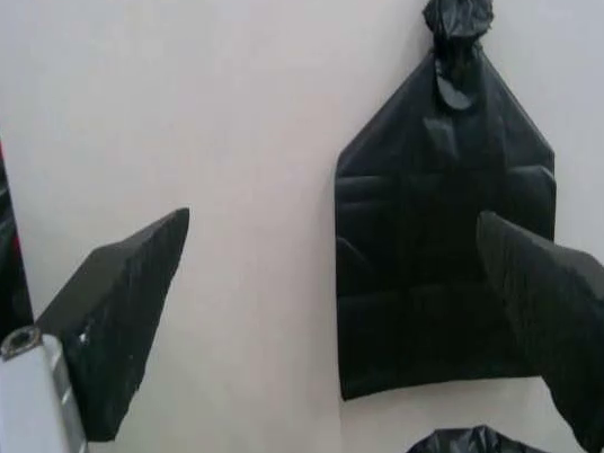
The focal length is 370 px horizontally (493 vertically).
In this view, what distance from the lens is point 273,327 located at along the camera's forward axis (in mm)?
527

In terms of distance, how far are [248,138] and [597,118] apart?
17.95 inches

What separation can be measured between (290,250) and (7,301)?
1.216 ft

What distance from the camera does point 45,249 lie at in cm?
48.8

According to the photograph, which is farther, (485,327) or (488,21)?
(485,327)

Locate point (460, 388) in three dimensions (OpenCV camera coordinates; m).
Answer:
(0.246, 0.188, 0.563)

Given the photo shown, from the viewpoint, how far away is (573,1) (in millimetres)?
437

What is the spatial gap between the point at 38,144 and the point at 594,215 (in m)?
0.746

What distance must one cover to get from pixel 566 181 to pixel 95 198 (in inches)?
24.94

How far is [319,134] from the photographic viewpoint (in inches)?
18.43

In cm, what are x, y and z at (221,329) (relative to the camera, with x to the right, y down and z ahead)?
(-11.5, 11.1, 52.4)

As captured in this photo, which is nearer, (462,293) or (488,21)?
(488,21)

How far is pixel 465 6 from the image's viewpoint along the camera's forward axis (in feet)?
1.353

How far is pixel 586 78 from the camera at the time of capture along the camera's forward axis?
458 millimetres

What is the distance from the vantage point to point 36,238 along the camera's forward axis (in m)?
0.485

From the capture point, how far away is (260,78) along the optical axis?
0.451 metres

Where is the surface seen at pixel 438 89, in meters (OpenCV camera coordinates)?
(0.168, -0.126, 0.442)

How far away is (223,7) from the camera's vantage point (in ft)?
1.416

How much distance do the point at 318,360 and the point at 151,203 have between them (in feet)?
0.945

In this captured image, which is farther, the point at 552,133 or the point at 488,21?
the point at 552,133

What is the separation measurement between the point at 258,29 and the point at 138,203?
0.230m
